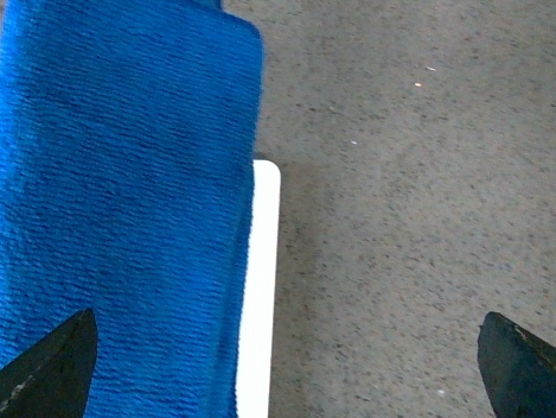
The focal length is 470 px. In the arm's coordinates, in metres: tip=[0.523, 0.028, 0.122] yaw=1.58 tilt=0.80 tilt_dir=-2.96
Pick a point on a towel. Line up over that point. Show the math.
Towel: at (116, 178)
Where the gripper would land: (301, 350)
Error right in the image ≈ -0.063 m
Error up in the image ≈ 0.057 m
Image right, in the arm's axes = (cos(yaw), sin(yaw)) = (cos(1.58), sin(1.58)) = (-0.009, 1.000)
Image up, in the arm's axes = (-sin(yaw), cos(yaw)) = (-1.000, -0.009)
Move = error right × image right + error up × image up = -0.063 × (-0.009, 1.000) + 0.057 × (-1.000, -0.009) = (-0.056, -0.064) m
Goal = tip + move = (0.523, 0.028) + (-0.056, -0.064) = (0.467, -0.036) m
Distance to move = √((-0.056)² + (-0.064)²) = 0.085 m
Already lined up (within 0.02 m)? 0.085 ≥ 0.02, so no
